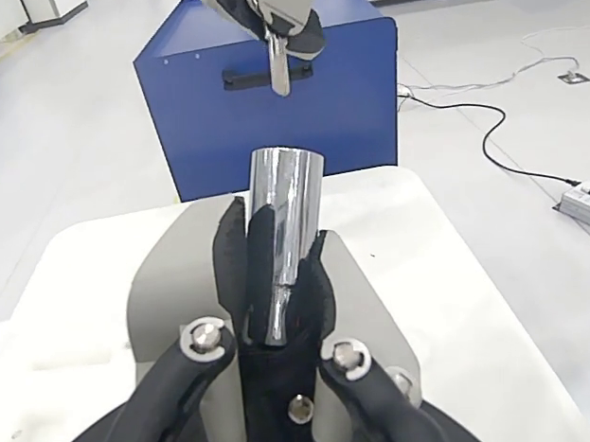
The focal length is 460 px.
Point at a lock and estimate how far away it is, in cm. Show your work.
Pixel: (283, 237)
Opposite edges: (275, 344), (288, 147)
Apparent span = √((288 - 275)² + (344 - 147)²) = 197 px
Physical span ≈ 5.2 cm
Depth = focal length × physical span / apparent span = 460 × 5.2 / 197 = 12.1 cm
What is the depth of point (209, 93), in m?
0.721
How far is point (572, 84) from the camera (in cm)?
224.4
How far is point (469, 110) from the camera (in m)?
2.206
